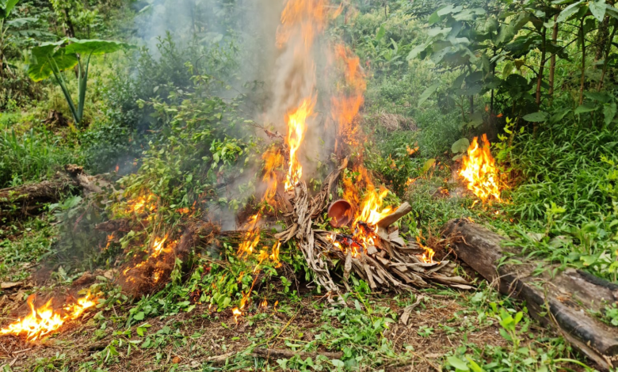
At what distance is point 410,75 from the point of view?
27.4ft

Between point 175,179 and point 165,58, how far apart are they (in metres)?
3.04

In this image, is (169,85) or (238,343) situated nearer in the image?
(238,343)

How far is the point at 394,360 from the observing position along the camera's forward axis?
262 cm

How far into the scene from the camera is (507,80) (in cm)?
485

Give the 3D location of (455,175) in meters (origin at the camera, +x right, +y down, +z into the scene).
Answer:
(2.09, -0.15, 5.18)

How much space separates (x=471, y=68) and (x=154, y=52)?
5857mm

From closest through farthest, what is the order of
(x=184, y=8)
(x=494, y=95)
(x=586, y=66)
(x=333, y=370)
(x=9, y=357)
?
(x=333, y=370) → (x=9, y=357) → (x=586, y=66) → (x=494, y=95) → (x=184, y=8)

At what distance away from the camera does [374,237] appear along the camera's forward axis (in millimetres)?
3990

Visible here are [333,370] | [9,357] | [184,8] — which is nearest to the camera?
[333,370]

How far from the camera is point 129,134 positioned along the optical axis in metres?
6.54

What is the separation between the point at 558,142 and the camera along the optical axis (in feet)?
15.1

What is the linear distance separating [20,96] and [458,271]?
36.4 feet

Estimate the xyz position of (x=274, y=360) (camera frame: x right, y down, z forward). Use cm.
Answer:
(-26, 134, 278)

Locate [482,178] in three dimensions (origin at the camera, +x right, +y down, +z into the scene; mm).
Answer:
(2200, -95, 4590)

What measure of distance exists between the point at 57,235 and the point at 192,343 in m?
3.06

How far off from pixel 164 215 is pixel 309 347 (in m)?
2.40

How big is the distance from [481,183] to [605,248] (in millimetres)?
1661

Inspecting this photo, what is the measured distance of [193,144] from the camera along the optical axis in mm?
4793

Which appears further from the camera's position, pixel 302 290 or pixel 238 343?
pixel 302 290

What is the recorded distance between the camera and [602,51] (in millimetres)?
4734

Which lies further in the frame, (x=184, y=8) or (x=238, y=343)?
(x=184, y=8)

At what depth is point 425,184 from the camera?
16.8ft
